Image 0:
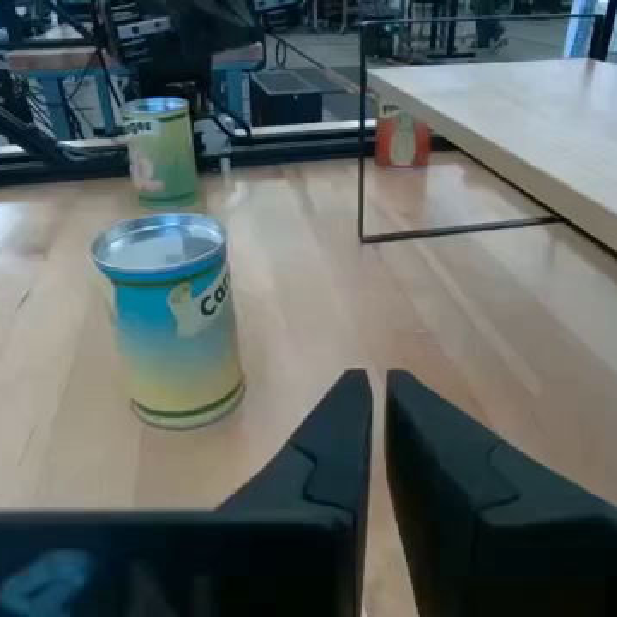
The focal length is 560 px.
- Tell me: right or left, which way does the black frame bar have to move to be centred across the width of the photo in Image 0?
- left
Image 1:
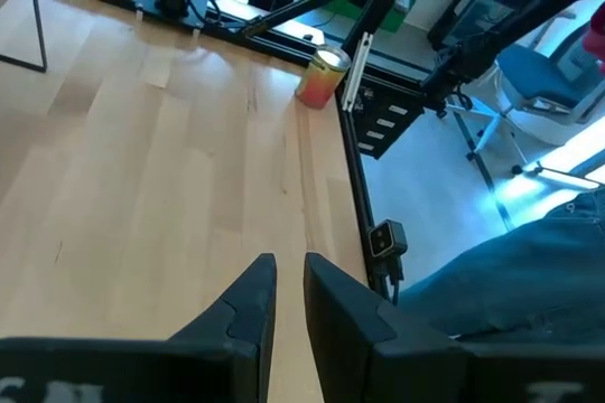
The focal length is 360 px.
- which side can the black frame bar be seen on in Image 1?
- left
